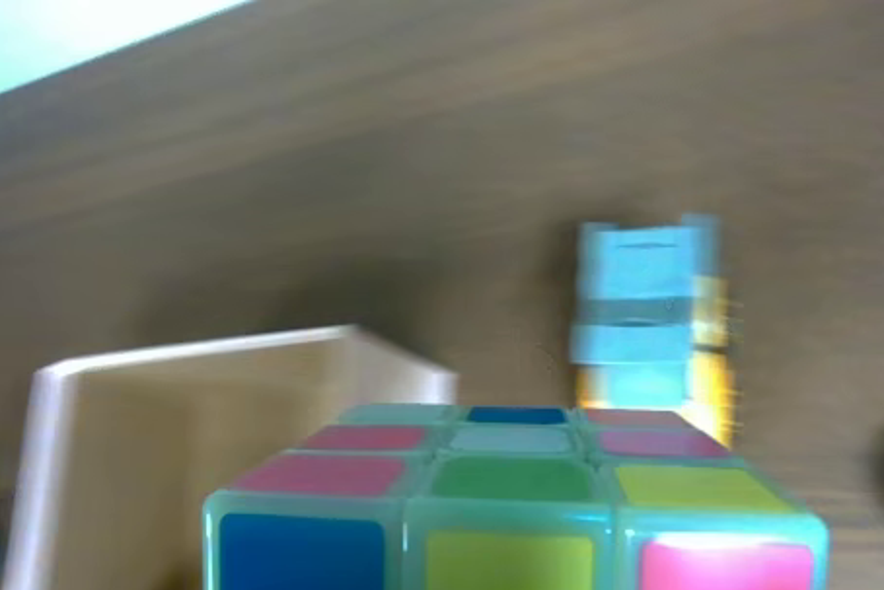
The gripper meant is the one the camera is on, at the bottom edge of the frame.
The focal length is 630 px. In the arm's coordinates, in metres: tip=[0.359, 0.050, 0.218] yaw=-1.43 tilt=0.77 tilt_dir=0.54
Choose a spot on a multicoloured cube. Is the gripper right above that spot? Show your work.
Multicoloured cube: pixel (476, 553)
Spot straight below the gripper: (487, 580)
Gap right in the picture ~ 0.015 m
Gap up in the picture ~ 0.006 m
Picture right, in the arm's axes = (cos(yaw), sin(yaw)) = (cos(-1.43), sin(-1.43)) = (0.140, -0.990)
Picture up, in the arm's axes = (-sin(yaw), cos(yaw)) = (0.990, 0.140)
Move = gap right * picture right + gap up * picture up = 0.015 * (0.140, -0.990) + 0.006 * (0.990, 0.140) = (0.008, -0.014) m
New position = tip + move = (0.359, 0.050) + (0.008, -0.014) = (0.367, 0.036) m
Distance to move = sqrt(0.008**2 + (-0.014)**2) = 0.016 m
Lined up (within 0.02 m)? 0.016 < 0.02, so yes
